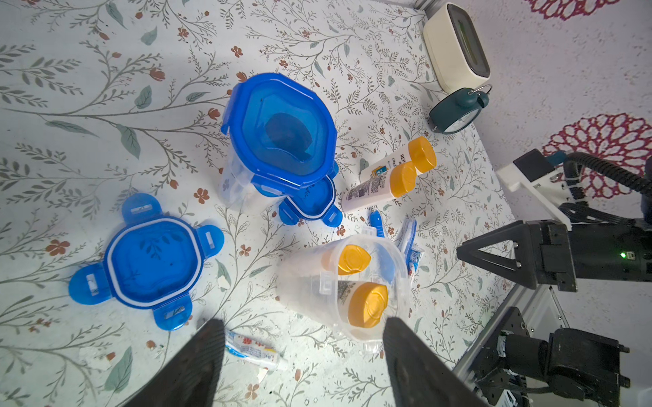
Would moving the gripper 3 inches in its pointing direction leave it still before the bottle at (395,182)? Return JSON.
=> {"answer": true}
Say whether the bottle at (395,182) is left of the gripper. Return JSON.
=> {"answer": false}
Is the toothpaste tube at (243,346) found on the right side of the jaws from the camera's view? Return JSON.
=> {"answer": false}
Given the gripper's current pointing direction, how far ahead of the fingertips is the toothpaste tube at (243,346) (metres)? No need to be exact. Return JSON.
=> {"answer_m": 0.09}
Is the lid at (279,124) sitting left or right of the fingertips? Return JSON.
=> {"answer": "left"}
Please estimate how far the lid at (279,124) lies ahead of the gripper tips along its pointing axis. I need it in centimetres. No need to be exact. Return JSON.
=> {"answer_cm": 12}
